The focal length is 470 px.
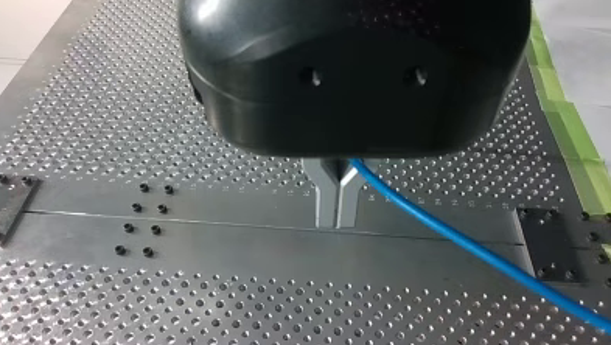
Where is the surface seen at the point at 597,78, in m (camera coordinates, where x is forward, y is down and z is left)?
(0.758, -0.148, -0.462)

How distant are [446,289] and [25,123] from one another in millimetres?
584

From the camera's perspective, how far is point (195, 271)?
1.634ft

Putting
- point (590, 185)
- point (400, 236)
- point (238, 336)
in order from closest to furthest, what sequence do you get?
1. point (238, 336)
2. point (400, 236)
3. point (590, 185)

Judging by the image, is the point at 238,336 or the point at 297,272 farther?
the point at 297,272

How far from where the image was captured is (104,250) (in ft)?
1.680

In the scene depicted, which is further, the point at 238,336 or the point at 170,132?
the point at 170,132

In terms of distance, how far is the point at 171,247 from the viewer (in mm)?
517

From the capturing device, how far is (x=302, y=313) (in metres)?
0.469

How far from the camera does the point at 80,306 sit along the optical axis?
18.36 inches

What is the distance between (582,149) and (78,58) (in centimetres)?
75.3

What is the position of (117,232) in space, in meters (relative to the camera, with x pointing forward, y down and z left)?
(0.530, 0.068, 0.212)

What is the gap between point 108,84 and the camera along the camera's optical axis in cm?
71.0

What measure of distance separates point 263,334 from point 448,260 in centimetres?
21.7

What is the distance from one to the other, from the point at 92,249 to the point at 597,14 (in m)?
0.951

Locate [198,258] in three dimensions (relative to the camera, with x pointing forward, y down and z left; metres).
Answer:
(0.508, 0.094, 0.116)

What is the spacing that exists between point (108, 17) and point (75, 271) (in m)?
0.516

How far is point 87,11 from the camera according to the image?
0.847 metres

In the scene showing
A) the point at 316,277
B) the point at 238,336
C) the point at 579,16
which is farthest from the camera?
the point at 579,16

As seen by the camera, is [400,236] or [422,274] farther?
[400,236]

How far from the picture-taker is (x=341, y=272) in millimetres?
502

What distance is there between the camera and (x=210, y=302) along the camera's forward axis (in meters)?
0.474

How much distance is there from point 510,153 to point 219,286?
41.7cm
